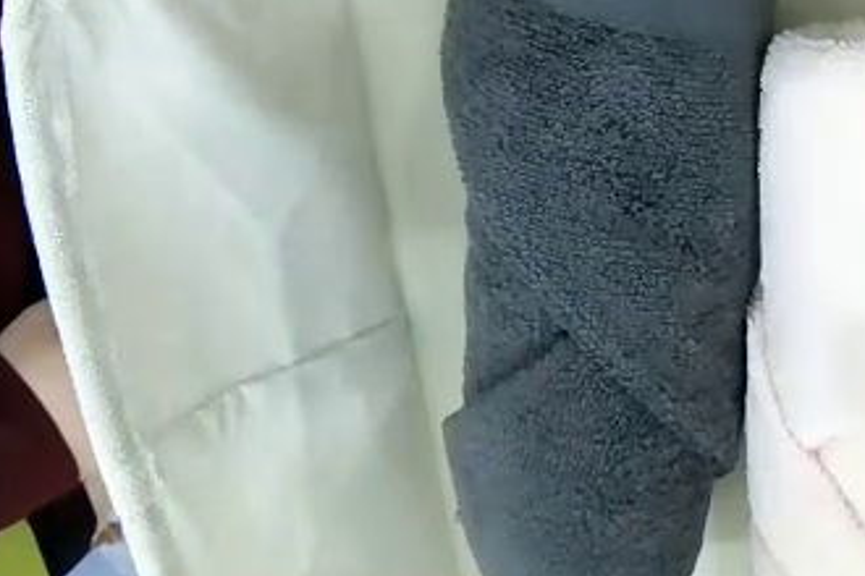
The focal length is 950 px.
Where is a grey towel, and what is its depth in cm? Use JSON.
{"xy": [609, 19], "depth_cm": 20.1}
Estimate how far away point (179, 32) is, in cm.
21.5
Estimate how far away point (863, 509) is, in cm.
22.1
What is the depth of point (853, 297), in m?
0.203
